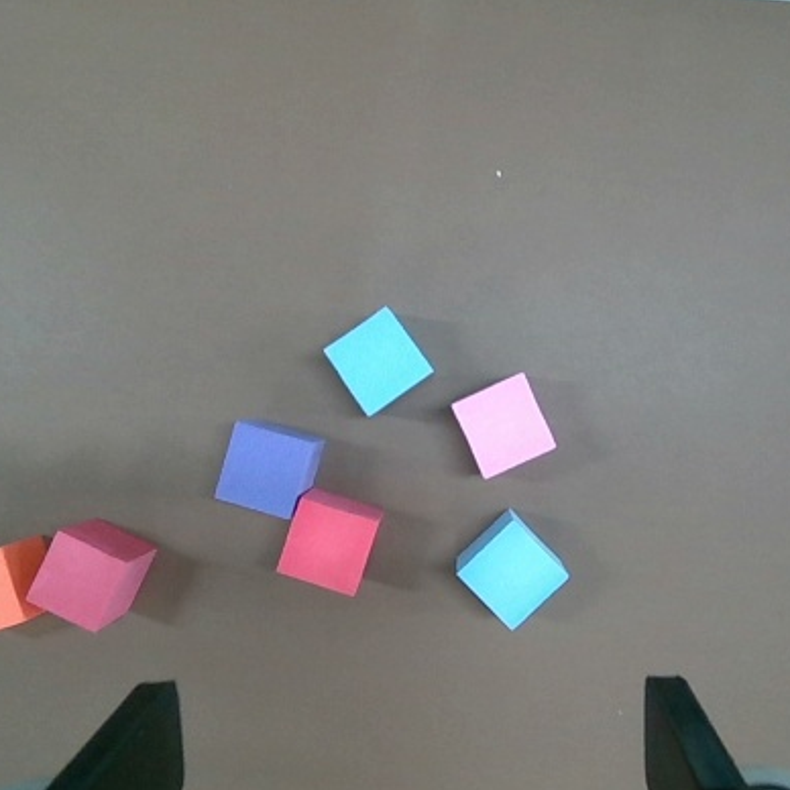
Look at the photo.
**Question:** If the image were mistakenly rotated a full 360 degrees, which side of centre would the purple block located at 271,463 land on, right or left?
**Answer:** Left

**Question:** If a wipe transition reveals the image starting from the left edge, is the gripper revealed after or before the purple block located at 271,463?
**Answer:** After

